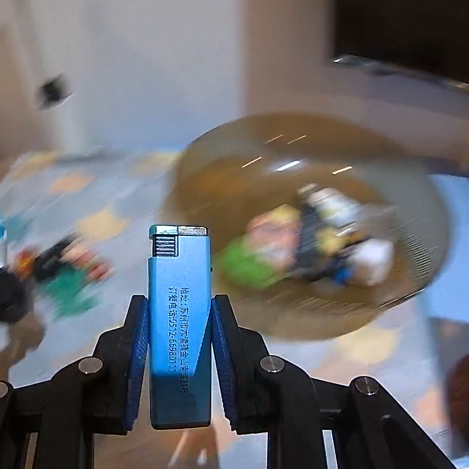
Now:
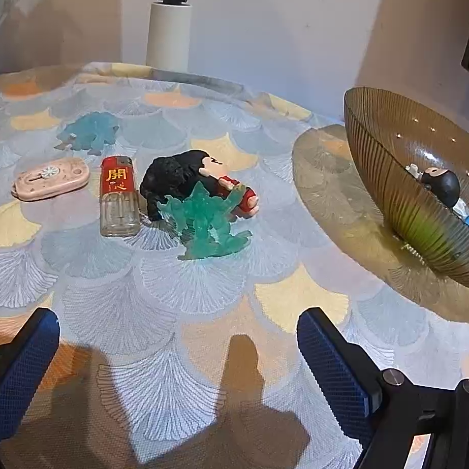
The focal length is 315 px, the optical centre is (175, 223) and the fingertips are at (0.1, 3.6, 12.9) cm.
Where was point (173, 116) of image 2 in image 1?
[68, 200]
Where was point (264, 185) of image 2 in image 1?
[128, 246]
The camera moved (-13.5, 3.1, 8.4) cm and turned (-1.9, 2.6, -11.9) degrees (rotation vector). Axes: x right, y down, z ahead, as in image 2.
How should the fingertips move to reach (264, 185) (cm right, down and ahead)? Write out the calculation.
Match in image 1: (128, 246)
Lens distortion: small
Without the rotation = (128, 246) rotated by (1.9, -2.6, 11.9) degrees = (111, 224)
Shift in x = 111 - 264 = -153 px
Pixels from centre = 111 - 175 = -64 px
Depth = (focal length * move right - pixels from centre * move ahead) / shift = (315 * (-13.5) - (-64) * 8.4) / (-153) = (-4252.5 - (-537.6)) / (-153) = -3714.9 / (-153) = 24.3 cm
Right of the camera ≈ 7.1 cm
Down from the camera ≈ -3.1 cm
Offset = (right, down, depth) - fingertips = (7.1, -3.1, 24.3) - (0.1, 3.6, 12.9) = (7.0, -6.7, 11.4) cm
Between the fingers? no
